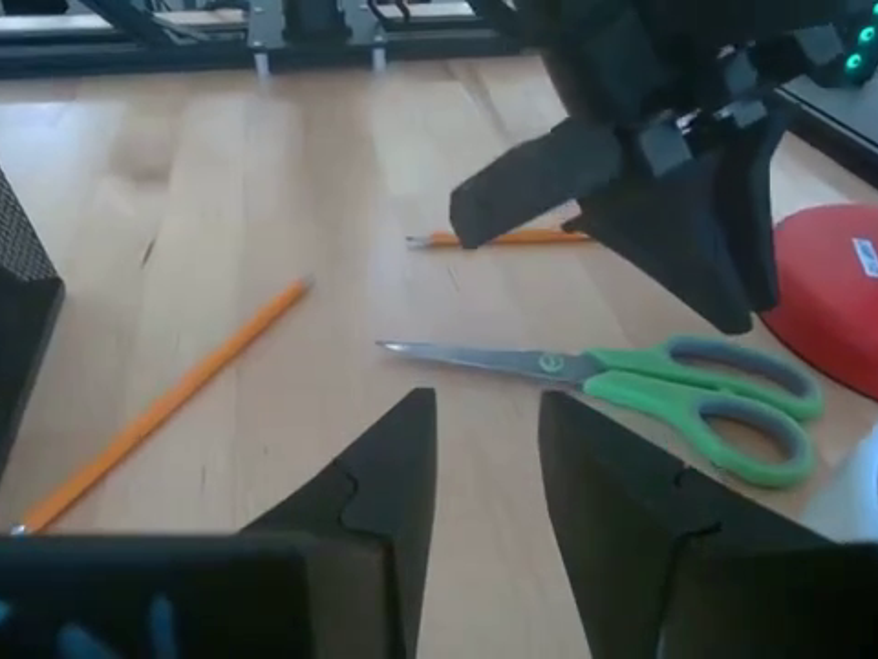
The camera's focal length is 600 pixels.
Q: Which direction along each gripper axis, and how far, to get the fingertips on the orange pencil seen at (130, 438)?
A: 0.127 m left, 0.063 m down and 0.105 m forward in the hand's frame.
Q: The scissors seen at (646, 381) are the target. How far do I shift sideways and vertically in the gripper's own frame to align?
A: The in-plane displacement from the gripper axis to the scissors seen at (646, 381) amounts to 0.084 m right and 0.056 m down.
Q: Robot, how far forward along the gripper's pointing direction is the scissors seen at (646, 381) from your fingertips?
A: 0.142 m forward.
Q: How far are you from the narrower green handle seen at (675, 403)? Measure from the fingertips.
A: I'd put it at 0.170 m.
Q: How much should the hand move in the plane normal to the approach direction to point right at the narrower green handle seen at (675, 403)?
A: To line the gripper up with the narrower green handle seen at (675, 403) in its own frame, it should move 0.093 m right and 0.061 m down.
